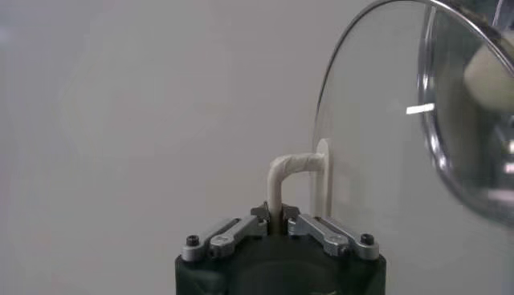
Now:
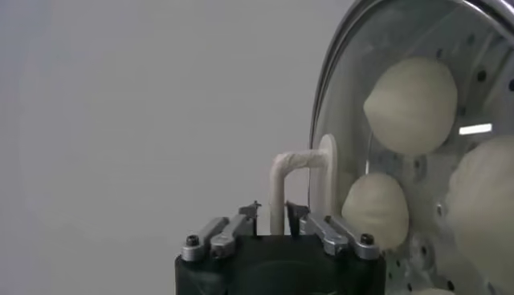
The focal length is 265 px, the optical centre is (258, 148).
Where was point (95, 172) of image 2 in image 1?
[204, 103]
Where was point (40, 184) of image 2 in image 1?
[163, 112]
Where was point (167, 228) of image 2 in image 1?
[264, 155]
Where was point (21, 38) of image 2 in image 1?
out of view
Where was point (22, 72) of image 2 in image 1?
[152, 22]
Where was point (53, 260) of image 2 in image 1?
[172, 174]
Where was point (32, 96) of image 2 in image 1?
[159, 41]
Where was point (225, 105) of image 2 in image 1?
[318, 44]
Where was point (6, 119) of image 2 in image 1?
[141, 60]
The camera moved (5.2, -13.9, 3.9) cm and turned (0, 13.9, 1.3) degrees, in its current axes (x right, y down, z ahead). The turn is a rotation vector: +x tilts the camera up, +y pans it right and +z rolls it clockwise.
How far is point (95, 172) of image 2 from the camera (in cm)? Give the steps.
Match in image 1: (204, 103)
Lens distortion: small
Corrected for the turn = (204, 103) rotated by (0, -13.9, -1.3) degrees = (131, 101)
Disparity in y = 101 - 172 = -71 px
Pixels from centre = 101 - 148 = -47 px
Depth = (focal length * move down - pixels from centre * move ahead) / disparity = (265 * (-13.9) - (-47) * 3.9) / (-71) = (-3683.5 - (-183.3)) / (-71) = -3500.2 / (-71) = 49.3 cm
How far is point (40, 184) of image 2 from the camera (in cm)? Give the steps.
Match in image 1: (163, 112)
Lens distortion: small
Corrected for the turn = (163, 112) rotated by (0, -13.9, -1.3) degrees = (81, 111)
Disparity in y = 111 - 184 = -73 px
Pixels from centre = 111 - 148 = -37 px
Depth = (focal length * move down - pixels from centre * move ahead) / disparity = (265 * (-13.9) - (-37) * 3.9) / (-73) = (-3683.5 - (-144.3)) / (-73) = -3539.2 / (-73) = 48.5 cm
